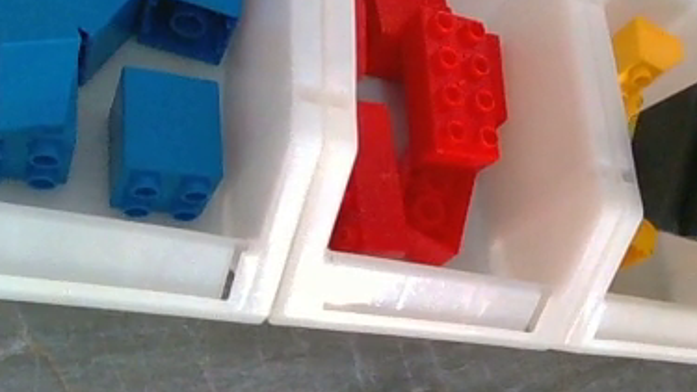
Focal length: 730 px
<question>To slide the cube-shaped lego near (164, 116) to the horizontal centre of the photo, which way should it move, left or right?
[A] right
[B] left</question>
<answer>[A]</answer>
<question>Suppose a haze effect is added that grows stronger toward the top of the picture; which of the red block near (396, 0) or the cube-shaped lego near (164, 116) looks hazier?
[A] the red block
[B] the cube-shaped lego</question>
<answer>[A]</answer>
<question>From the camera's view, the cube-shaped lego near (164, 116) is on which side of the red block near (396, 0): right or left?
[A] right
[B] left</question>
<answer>[B]</answer>
